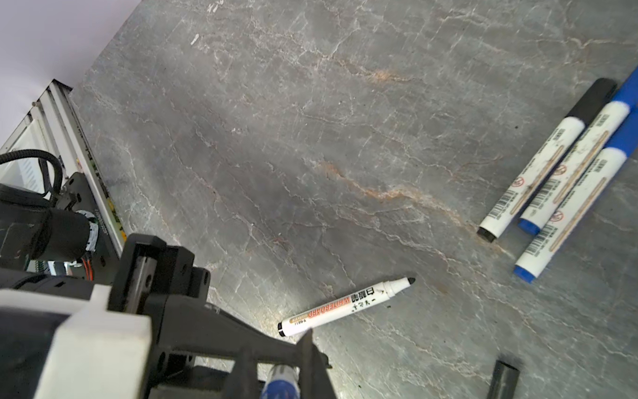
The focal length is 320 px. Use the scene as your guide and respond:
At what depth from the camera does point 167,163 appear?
1.273ft

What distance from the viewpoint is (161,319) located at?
13.2 cm

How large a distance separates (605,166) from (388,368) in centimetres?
20.5

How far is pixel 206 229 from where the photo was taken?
1.149ft

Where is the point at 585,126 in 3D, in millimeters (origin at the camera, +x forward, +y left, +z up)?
(257, -190, 51)

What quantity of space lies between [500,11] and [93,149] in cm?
53.2

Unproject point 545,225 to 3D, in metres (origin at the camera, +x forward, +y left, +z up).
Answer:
(0.251, -0.158, -0.016)

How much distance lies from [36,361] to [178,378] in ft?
0.288

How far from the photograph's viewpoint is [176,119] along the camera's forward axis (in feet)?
1.305

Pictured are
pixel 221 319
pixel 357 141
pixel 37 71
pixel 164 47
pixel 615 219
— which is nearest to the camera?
pixel 221 319

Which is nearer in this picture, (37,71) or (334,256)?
(334,256)

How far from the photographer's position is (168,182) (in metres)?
0.381

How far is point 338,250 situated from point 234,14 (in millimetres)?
320

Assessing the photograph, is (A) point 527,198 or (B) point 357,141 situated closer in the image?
(A) point 527,198

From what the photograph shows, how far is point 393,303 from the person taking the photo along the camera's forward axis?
0.279 metres

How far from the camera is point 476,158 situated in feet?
0.927

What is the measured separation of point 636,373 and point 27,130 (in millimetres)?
807

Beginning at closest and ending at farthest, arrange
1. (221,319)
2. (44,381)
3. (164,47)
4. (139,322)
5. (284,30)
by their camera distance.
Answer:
(44,381)
(139,322)
(221,319)
(284,30)
(164,47)

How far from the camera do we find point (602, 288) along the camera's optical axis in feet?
0.802

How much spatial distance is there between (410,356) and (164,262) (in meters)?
0.205

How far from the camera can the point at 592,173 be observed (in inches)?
9.73

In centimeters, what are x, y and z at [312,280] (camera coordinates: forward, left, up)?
(30.2, 0.8, -7.0)

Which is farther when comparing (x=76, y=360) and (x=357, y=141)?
(x=357, y=141)
